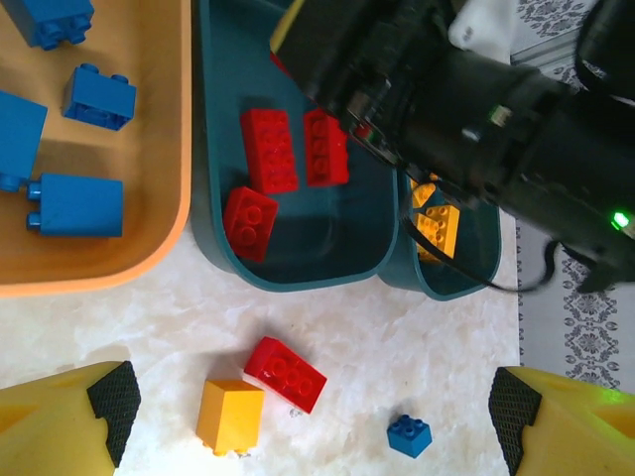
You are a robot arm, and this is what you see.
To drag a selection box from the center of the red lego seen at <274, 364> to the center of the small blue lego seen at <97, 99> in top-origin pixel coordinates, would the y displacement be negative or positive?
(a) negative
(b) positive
a
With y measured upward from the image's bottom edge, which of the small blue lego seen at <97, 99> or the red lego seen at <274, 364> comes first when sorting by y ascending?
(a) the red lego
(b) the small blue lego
a
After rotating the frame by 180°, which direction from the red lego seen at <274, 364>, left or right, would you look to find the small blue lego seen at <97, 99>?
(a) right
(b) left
a
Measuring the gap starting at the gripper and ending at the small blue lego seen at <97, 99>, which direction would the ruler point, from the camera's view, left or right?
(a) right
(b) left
b
